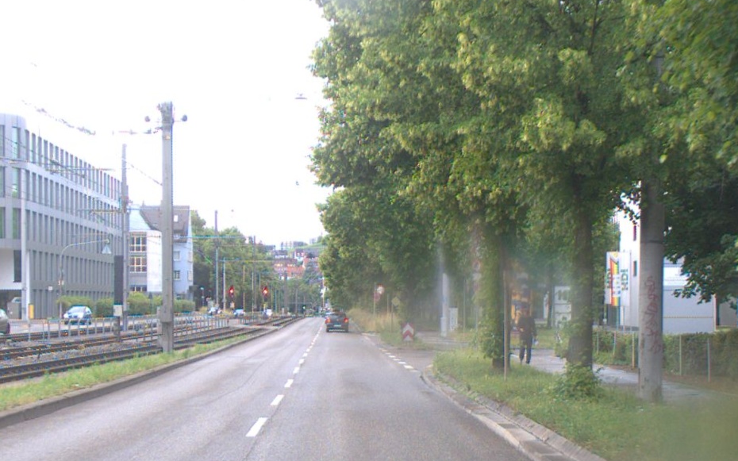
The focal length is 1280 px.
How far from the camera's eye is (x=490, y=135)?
18967 mm

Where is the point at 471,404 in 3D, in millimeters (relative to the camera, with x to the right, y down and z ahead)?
(1774, 2856, 21995)

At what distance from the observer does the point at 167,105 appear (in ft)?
134

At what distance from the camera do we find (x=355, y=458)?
14.2 m

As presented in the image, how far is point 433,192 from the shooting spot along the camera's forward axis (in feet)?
91.1

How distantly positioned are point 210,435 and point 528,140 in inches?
237

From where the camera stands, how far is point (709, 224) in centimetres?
3056

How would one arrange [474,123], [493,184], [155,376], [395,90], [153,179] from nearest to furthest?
[474,123], [395,90], [493,184], [155,376], [153,179]

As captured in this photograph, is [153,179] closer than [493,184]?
No

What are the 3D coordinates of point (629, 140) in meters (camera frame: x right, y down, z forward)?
(3.88, -1.27, 19.17)

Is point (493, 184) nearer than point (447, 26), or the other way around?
point (447, 26)

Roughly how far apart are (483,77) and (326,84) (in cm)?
1176

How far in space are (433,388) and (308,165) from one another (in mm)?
5623

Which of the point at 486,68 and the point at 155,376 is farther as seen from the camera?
the point at 155,376

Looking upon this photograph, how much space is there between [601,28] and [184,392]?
1064 centimetres

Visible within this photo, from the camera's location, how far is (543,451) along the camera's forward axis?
14.3 m

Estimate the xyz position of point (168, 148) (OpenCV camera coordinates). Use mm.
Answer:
(-6347, -2461, 40913)

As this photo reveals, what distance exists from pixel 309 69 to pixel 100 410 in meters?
13.6

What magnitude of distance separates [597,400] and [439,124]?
478 centimetres

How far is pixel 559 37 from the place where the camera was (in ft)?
63.0

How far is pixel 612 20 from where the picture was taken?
19307 millimetres

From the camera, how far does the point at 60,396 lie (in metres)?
21.3

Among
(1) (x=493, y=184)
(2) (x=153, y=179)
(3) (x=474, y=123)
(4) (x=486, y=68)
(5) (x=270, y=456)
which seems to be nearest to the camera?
(5) (x=270, y=456)
